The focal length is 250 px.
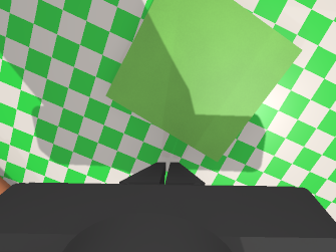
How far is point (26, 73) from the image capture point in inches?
6.29

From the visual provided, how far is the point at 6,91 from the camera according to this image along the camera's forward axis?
6.50 inches

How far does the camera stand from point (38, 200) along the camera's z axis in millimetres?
102

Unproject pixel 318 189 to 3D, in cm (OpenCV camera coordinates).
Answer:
(10.4, 4.4, 16.3)

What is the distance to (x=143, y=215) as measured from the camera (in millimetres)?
70

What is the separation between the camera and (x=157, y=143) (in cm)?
16.5

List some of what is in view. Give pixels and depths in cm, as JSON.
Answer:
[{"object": "tile", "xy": [199, 63], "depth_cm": 14.2}]

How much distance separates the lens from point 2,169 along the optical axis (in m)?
0.185

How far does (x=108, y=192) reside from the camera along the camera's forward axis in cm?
10.7

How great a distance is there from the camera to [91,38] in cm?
14.9
